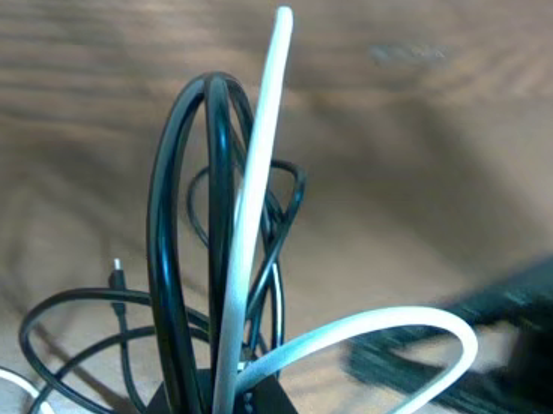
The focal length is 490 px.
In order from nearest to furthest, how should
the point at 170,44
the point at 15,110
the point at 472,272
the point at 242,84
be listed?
the point at 15,110 < the point at 170,44 < the point at 242,84 < the point at 472,272

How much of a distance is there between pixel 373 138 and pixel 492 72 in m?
0.165

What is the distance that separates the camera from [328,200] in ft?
1.105

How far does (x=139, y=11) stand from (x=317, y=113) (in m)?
0.136

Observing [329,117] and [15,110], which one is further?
[329,117]

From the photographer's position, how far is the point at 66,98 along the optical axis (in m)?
0.259

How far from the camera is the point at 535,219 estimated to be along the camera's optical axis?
44.8 cm

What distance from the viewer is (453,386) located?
0.603 ft

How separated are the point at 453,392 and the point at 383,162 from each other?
0.212 metres

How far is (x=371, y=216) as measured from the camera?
353 millimetres

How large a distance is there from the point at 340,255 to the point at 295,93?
4.51 inches

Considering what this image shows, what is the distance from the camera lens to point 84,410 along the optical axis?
232 mm

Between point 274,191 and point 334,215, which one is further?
point 334,215

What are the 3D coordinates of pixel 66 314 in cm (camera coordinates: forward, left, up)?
(23.7, 10.7, -5.5)

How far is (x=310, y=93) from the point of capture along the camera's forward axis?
1.138 ft

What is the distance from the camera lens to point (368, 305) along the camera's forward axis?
336mm

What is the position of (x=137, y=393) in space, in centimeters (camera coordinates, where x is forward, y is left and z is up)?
(24.7, 7.3, -9.8)

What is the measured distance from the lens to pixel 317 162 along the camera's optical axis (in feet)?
1.110

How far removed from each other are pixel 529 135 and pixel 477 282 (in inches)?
6.34

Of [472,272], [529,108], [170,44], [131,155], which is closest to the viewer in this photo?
[131,155]

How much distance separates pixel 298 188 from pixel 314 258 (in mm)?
47

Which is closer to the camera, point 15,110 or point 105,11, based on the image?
point 15,110

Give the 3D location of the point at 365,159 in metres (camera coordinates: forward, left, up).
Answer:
(0.361, -0.063, 0.034)
